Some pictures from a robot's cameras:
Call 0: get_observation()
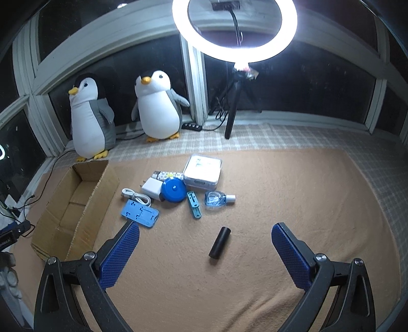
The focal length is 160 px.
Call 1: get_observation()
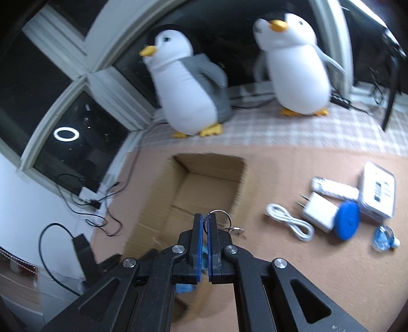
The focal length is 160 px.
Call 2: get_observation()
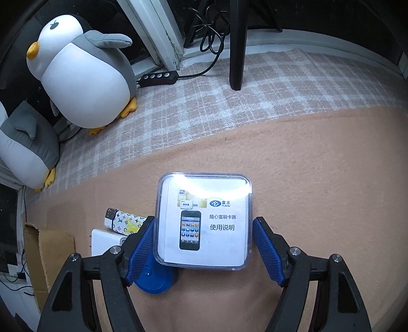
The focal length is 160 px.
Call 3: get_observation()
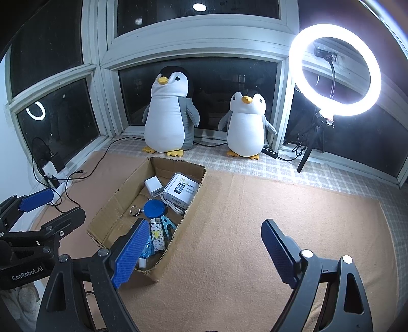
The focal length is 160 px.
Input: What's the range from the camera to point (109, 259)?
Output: Approximately 2.5 inches
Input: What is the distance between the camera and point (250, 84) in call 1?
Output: Approximately 14.3 inches
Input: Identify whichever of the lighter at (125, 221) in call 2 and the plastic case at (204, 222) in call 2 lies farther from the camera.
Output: The lighter
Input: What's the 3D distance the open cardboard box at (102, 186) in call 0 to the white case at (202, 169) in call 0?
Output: Approximately 8.3 inches
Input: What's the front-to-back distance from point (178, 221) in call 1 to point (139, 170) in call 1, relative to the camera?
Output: Approximately 7.2 inches
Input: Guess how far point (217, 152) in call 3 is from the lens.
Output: Approximately 20.8 inches
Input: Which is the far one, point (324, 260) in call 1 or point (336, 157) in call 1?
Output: Point (336, 157) in call 1
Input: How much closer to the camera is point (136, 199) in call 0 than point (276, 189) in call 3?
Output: 3.8 inches
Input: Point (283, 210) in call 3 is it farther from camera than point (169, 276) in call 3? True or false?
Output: True
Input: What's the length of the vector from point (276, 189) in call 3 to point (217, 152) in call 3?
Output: Approximately 9.2 inches
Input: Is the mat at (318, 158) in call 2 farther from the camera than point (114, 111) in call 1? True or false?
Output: False
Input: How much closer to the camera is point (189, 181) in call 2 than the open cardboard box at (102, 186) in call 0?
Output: 6.2 inches
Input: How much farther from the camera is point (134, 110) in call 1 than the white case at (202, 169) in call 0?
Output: 9.9 inches
